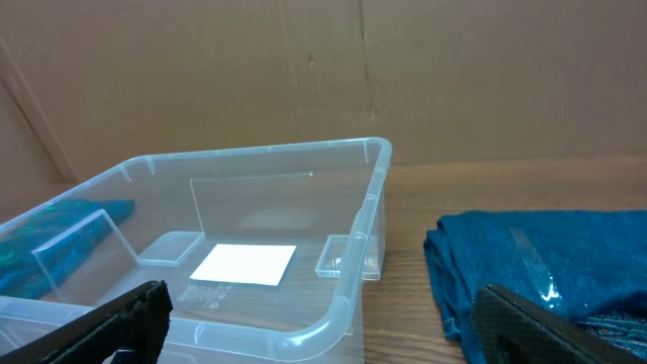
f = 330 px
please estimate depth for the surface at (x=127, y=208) ~46.9 cm
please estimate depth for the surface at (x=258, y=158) ~42.3 cm
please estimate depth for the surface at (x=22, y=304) ~22.2 cm
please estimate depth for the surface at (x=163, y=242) ~50.5 cm
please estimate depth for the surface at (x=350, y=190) ~39.9 cm
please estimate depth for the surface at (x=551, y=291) ~22.4 cm
